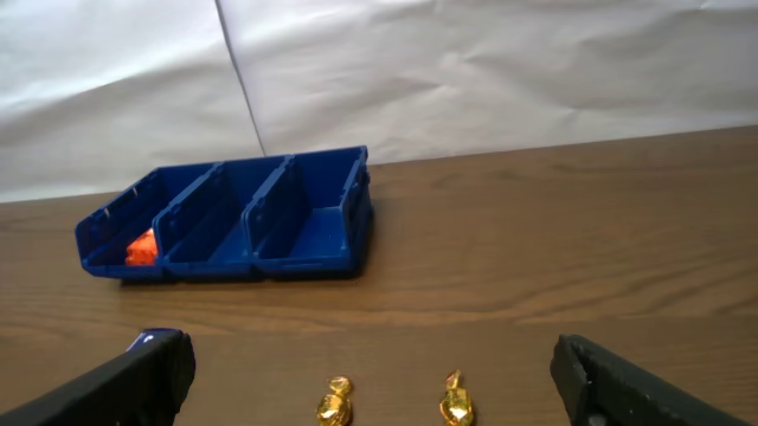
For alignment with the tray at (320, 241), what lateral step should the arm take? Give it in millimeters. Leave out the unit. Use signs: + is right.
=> -71
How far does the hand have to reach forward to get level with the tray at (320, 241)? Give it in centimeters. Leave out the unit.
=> 30.6
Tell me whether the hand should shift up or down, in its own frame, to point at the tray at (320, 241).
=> down
